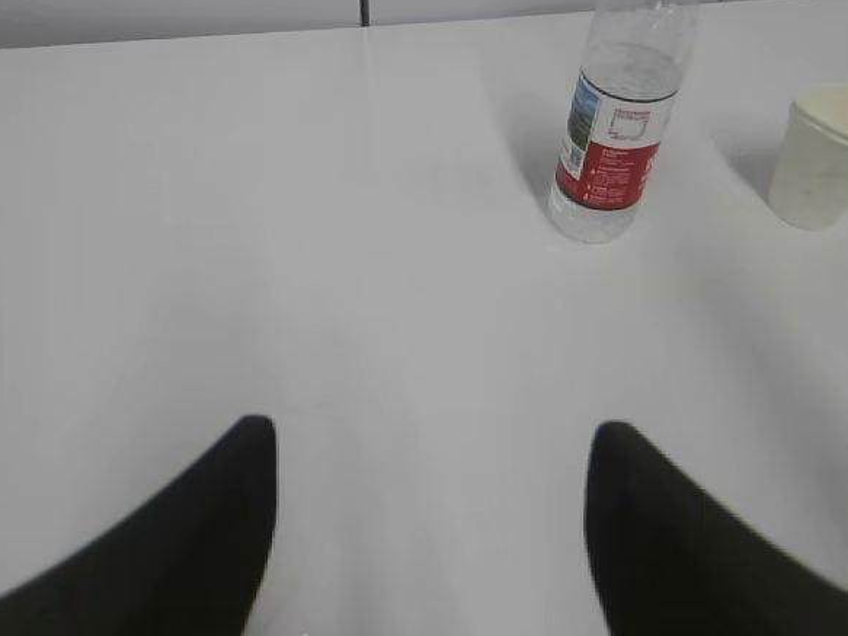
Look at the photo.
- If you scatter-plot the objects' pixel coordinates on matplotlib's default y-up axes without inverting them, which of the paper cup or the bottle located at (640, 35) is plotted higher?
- The paper cup.
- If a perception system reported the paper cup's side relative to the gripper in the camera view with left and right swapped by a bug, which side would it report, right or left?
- Left.
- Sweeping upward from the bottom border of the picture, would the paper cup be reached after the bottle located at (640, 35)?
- No.
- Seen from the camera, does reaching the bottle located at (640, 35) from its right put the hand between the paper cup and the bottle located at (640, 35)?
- Yes.
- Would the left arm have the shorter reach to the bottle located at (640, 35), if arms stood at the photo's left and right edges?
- No.
